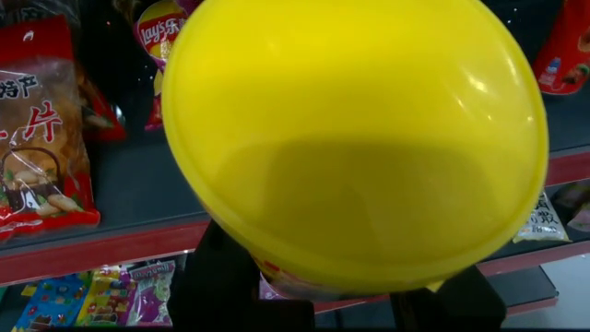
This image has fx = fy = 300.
- What is the distance between the camera and the surface at (43, 207)?
[A] 34.9 centimeters [B] 22.9 centimeters
- [A]
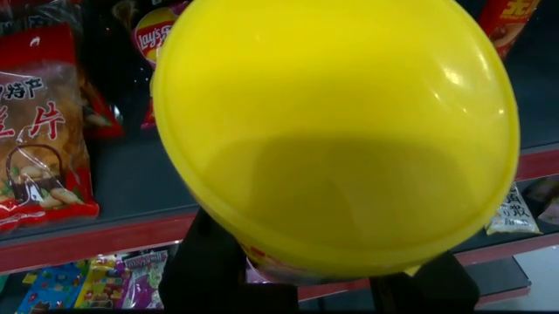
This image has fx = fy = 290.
- What is the distance between the camera and the surface at (494, 249)?
[A] 73.3 centimeters [B] 149.3 centimeters
- [A]
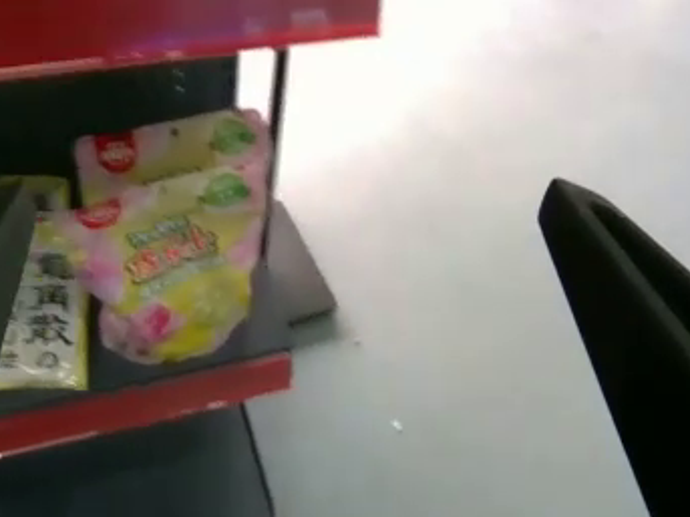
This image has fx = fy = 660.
- What is the distance between the camera and the surface at (411, 365)?
[A] 65.3 centimeters [B] 135.2 centimeters
- [B]
